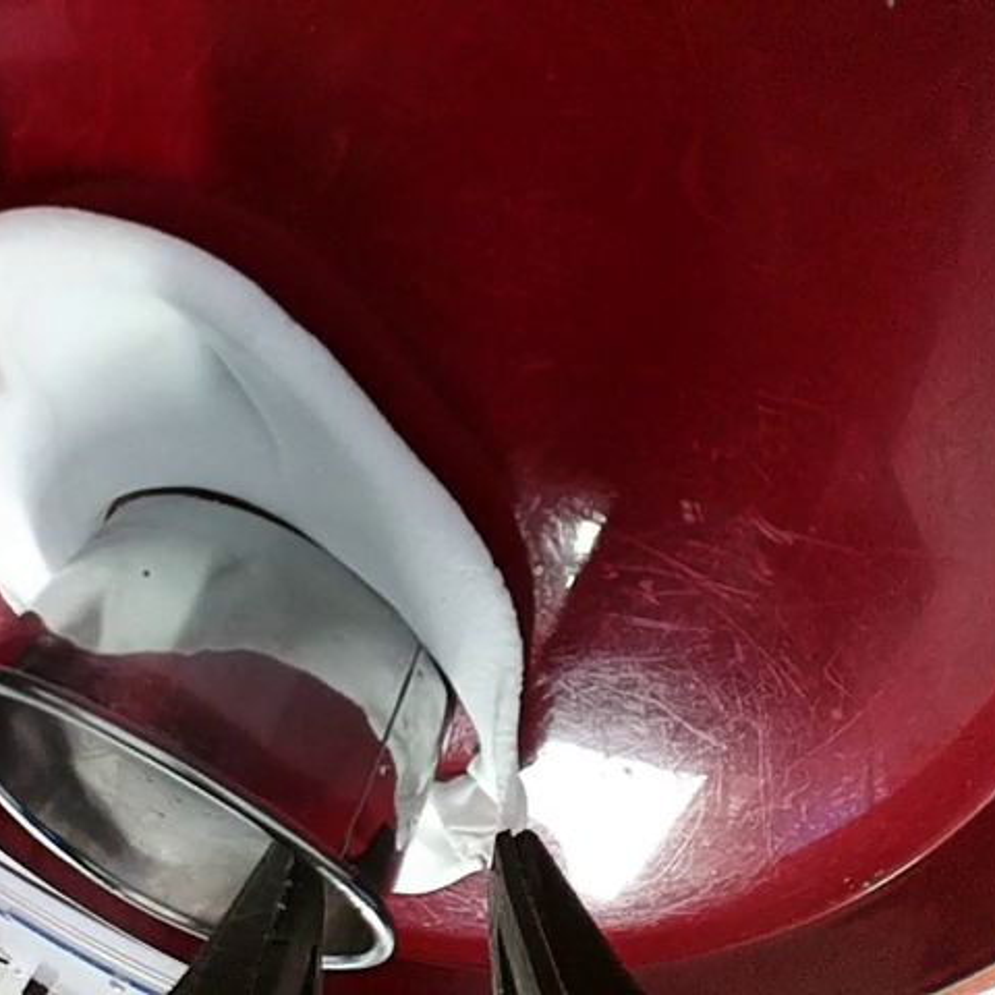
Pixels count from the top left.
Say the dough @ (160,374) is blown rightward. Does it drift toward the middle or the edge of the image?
the middle
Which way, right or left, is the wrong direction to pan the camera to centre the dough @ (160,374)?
right
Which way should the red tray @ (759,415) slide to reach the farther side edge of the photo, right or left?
left
